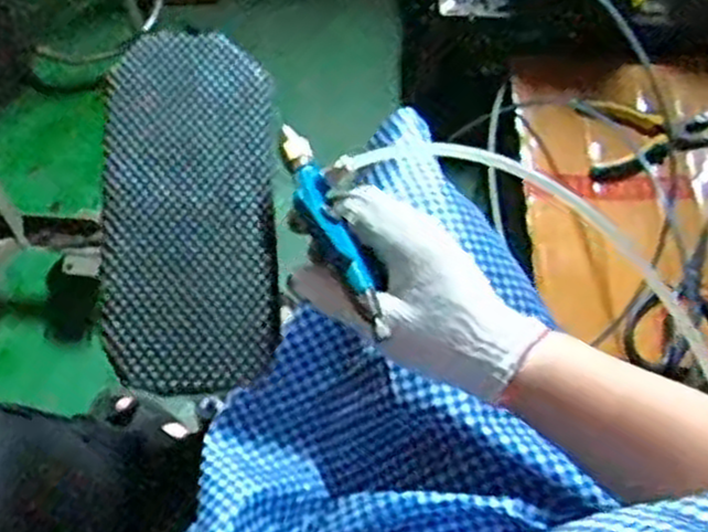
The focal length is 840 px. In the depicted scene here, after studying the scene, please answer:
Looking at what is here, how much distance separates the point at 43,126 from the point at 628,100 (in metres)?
0.928

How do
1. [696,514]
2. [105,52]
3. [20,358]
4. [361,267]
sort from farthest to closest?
1. [105,52]
2. [20,358]
3. [361,267]
4. [696,514]

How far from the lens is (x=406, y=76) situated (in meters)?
1.435

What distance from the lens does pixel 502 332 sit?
1.572 feet

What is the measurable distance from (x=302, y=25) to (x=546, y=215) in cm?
58.7

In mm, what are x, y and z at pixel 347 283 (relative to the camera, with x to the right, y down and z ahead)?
(-3, 9, 458)

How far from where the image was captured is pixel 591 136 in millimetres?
1129

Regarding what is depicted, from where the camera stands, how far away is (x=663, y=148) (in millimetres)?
1134

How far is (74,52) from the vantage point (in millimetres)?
1333

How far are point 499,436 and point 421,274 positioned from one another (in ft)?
0.584

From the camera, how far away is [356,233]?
1.578 ft

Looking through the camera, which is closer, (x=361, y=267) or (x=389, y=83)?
(x=361, y=267)

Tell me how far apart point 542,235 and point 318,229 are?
0.684m

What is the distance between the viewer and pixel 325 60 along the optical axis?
145.8 centimetres

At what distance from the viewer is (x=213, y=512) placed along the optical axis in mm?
624

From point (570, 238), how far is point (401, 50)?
0.490 m

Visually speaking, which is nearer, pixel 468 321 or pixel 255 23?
pixel 468 321

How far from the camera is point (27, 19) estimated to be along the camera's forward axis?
4.242ft

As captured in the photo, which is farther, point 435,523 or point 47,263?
point 47,263

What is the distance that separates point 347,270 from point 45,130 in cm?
109.0

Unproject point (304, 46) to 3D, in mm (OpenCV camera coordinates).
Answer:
(-85, -381, 1453)

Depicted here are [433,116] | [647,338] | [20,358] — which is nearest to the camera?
[647,338]

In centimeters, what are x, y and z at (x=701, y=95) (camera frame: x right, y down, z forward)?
(47.0, -23.2, 116.9)
